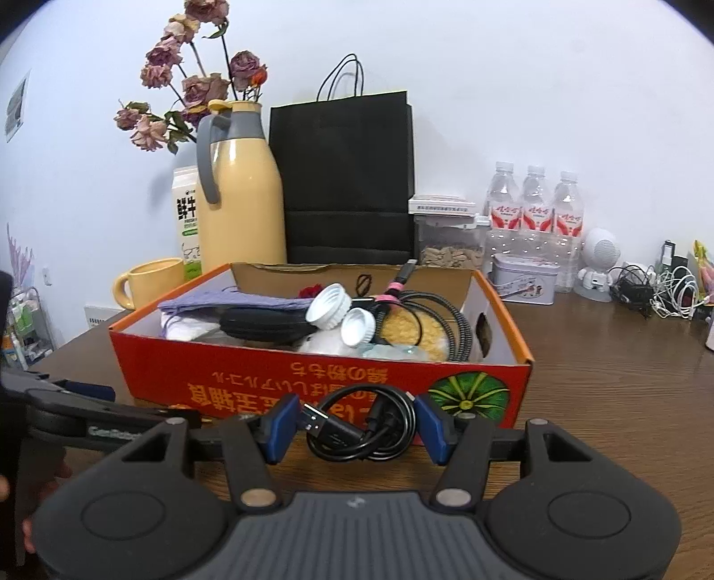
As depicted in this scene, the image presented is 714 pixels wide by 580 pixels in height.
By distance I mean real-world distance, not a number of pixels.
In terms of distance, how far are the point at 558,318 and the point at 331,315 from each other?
353 mm

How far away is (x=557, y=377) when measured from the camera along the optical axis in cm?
28.9

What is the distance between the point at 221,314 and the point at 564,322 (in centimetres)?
44.1

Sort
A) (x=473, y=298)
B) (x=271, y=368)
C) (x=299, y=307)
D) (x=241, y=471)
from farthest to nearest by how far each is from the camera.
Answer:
(x=473, y=298) > (x=299, y=307) > (x=271, y=368) > (x=241, y=471)

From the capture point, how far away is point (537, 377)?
0.291m

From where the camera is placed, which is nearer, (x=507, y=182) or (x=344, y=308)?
(x=344, y=308)

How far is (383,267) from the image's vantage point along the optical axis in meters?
0.397

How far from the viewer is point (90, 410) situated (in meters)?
0.117

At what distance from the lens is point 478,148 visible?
1.735 ft

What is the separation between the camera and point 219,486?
179mm

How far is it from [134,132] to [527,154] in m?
0.719

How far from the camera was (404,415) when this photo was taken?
0.135 meters

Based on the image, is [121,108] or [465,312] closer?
[465,312]

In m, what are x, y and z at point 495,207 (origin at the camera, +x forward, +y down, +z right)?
(0.517, -0.198, 0.239)

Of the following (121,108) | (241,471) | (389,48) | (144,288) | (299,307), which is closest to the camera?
(241,471)

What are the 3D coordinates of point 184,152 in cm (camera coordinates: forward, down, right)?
(66.9, -42.1, -42.9)

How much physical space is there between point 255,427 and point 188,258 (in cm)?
56.9

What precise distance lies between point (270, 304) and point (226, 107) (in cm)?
33.2

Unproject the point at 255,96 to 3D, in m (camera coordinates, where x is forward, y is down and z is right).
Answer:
(0.396, -0.336, -0.150)

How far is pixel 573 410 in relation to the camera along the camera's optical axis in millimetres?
238

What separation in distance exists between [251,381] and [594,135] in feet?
2.315

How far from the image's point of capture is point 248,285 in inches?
17.19
